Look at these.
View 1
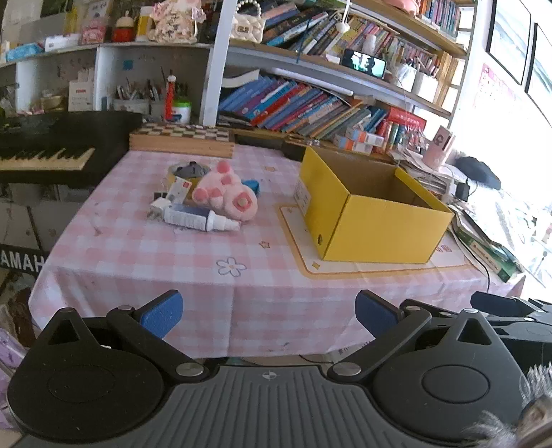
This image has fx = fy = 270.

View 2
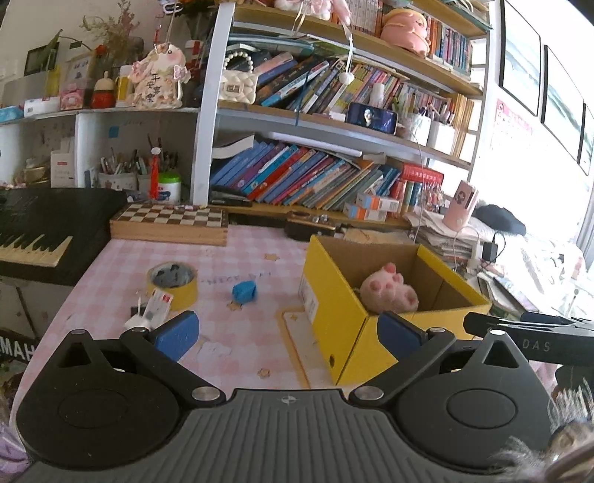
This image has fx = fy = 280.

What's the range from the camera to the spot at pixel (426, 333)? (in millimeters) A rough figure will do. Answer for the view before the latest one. The range from the camera to the spot at pixel (426, 333) is 77 mm.
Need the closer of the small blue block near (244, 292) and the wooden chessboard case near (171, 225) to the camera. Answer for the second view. Of the wooden chessboard case near (171, 225) and the small blue block near (244, 292), the one nearer the lens is the small blue block.
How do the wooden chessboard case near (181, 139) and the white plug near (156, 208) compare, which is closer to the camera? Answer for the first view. In the depth comparison of the wooden chessboard case near (181, 139) and the white plug near (156, 208), the closer one is the white plug.
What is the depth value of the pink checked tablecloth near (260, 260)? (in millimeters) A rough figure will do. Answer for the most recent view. From the lens, the pink checked tablecloth near (260, 260) is about 593 mm away.
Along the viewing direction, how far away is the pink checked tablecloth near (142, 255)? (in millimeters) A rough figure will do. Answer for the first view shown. From where the picture was taken, the pink checked tablecloth near (142, 255) is about 328 mm away.
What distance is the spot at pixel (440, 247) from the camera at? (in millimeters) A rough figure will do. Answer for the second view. The spot at pixel (440, 247) sits 746 mm from the camera.
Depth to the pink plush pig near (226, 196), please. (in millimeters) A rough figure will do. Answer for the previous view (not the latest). From the lens, the pink plush pig near (226, 196) is about 407 mm away.
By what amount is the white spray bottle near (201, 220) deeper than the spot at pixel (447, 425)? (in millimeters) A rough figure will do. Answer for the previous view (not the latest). The front-to-back separation from the spot at pixel (447, 425) back to the white spray bottle near (201, 220) is 351 mm.
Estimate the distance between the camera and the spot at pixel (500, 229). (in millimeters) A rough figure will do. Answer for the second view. The spot at pixel (500, 229) has a depth from the camera of 1151 mm.
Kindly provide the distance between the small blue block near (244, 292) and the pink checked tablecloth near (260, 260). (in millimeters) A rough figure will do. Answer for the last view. The distance separating the small blue block near (244, 292) and the pink checked tablecloth near (260, 260) is roughly 158 mm.
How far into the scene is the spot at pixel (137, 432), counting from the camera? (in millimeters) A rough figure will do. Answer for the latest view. The distance from the camera to the spot at pixel (137, 432) comes out to 42 mm.
